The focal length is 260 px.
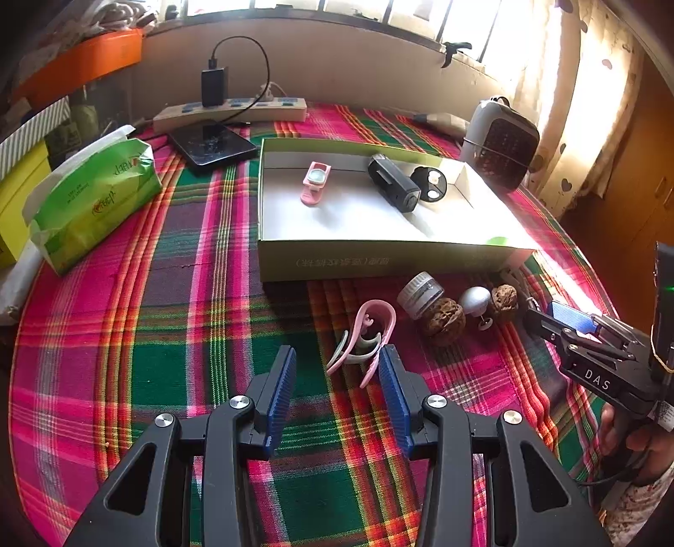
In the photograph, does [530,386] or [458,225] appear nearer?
[530,386]

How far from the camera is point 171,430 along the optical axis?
0.06 m

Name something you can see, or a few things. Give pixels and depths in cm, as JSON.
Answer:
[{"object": "silver ball", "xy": [475, 300], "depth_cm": 15.8}, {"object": "plaid cloth", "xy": [169, 295], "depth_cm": 14.2}, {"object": "pink clip", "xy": [371, 337], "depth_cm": 14.3}, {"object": "shallow box", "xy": [379, 261], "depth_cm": 16.2}, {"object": "black disc", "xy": [430, 184], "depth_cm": 23.9}, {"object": "small jar", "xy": [421, 295], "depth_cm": 14.8}]

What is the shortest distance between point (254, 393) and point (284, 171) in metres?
0.22

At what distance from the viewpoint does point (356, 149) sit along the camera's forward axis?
0.785 feet

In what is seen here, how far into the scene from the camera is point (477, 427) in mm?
67

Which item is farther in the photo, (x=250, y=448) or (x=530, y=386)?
(x=530, y=386)

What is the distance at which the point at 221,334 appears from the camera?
135 mm

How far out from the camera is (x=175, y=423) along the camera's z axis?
62 mm

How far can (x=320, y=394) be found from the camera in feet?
0.41

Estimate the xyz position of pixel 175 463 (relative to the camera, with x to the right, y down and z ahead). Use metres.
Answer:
(-0.046, 0.051, 0.051)

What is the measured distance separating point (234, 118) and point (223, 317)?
1.110ft

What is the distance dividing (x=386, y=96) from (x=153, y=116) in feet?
1.72

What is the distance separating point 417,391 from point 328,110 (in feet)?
1.67

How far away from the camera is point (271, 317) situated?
0.483 feet

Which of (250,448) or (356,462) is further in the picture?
(356,462)

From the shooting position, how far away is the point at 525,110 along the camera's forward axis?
38.1 centimetres

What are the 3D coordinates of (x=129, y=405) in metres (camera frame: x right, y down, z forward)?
(-0.113, 0.065, 0.097)
